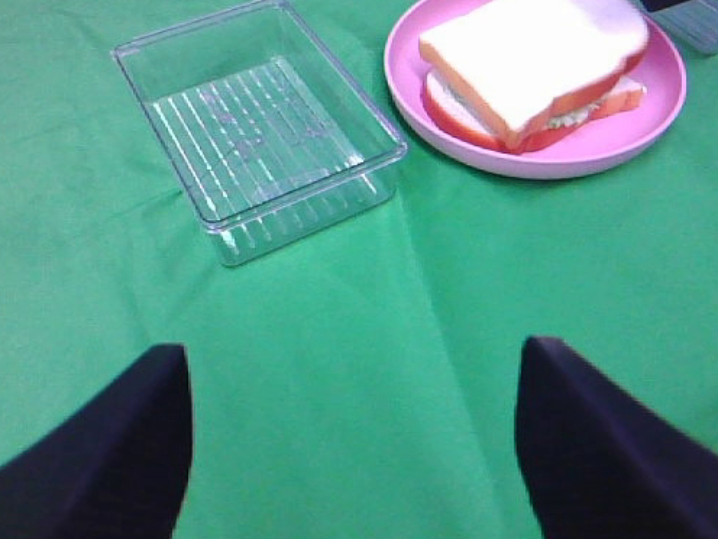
Query: What lateral offset do the fingertips have to make up to be aligned with the bread slice at 545,49? (Unit: centimeters) Leave out the unit. Count right as positive.
Result: +13.9
Query: How far ahead, along the approach direction, is the bread slice at 545,49 from the gripper fingers? (Unit: centimeters) Leave out the unit.
Result: 39.4
